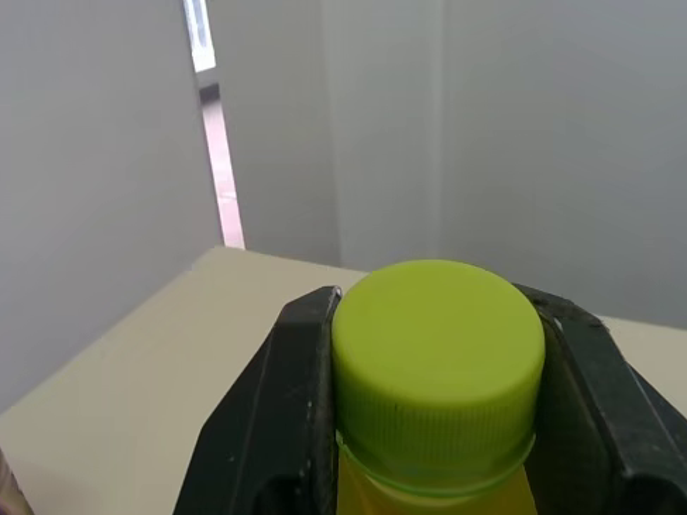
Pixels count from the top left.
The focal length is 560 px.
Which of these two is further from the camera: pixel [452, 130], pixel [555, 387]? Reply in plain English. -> Farther: pixel [452, 130]
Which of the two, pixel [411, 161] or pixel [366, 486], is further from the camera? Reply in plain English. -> Pixel [411, 161] sits farther back.
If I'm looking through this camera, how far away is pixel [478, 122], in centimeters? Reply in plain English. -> I'd estimate 77.1 cm.
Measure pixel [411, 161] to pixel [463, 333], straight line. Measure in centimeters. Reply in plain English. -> Roughly 76.9 cm.
